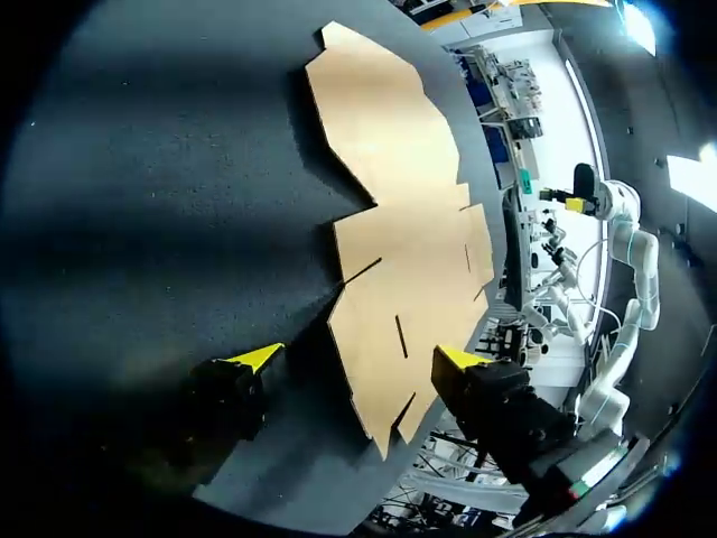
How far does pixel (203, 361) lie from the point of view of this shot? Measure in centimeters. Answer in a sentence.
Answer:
Pixel (203, 361) is at a depth of 7.9 centimeters.
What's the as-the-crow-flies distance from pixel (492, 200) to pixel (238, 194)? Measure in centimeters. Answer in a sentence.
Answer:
The segment joining pixel (492, 200) and pixel (238, 194) has a length of 60.5 centimeters.
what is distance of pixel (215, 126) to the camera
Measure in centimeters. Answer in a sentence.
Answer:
The depth of pixel (215, 126) is 8.3 centimeters.
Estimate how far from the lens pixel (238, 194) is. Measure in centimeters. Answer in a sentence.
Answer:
Relative to the camera, pixel (238, 194) sits at a depth of 9.5 centimeters.
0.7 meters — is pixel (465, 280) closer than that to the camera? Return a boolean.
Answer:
true
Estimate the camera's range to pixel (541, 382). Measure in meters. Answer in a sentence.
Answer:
The distance between the lens and pixel (541, 382) is 4.446 meters.
